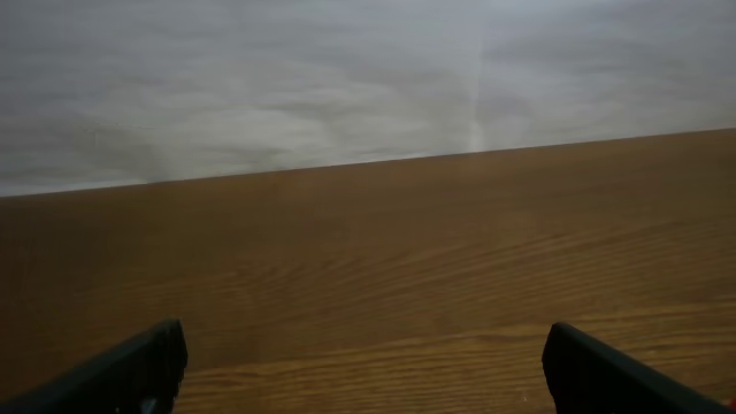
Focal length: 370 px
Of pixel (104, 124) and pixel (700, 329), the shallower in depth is pixel (700, 329).
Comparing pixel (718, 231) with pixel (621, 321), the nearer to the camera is pixel (621, 321).
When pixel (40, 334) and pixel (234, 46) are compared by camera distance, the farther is pixel (234, 46).
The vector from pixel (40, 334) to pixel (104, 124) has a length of 33.7 cm.
